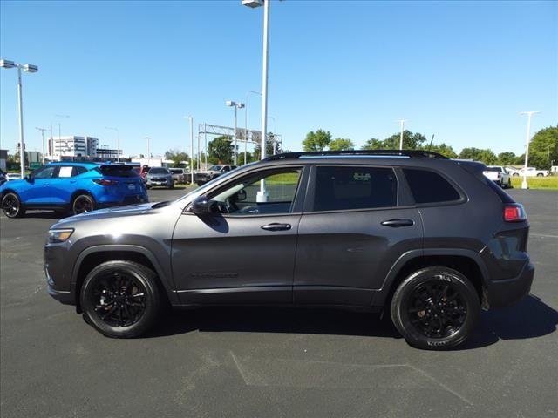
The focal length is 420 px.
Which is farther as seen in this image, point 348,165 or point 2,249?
point 2,249

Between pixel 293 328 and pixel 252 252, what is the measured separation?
1.03 meters

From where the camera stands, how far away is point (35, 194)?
12.8 m

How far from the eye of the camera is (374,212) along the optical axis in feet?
12.2

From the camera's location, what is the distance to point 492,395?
3.04 meters

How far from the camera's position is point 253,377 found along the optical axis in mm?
3328

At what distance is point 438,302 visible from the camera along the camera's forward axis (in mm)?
3744

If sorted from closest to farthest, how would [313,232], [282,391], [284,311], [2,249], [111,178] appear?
[282,391] < [313,232] < [284,311] < [2,249] < [111,178]

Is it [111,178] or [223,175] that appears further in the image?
[111,178]

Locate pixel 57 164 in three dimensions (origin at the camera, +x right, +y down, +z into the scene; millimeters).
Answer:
(-6639, -1343, 12656)

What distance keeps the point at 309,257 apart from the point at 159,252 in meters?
1.37

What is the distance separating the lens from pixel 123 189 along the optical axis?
1220 centimetres

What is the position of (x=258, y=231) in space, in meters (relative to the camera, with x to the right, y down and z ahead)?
(-0.18, 0.20, 3.75)

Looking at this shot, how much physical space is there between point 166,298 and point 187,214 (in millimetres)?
876

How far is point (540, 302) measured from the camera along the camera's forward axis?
198 inches

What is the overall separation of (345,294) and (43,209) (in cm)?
1181

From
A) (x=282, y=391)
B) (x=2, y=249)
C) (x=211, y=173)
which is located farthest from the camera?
(x=211, y=173)

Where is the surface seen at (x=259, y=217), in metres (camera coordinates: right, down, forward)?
(-0.18, 0.07, 3.81)

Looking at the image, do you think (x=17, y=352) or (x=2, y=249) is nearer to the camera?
(x=17, y=352)

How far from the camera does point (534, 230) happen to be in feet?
35.3

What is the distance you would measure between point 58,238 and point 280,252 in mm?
2169

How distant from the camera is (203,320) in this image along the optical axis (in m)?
4.53

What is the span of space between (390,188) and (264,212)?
1.16m
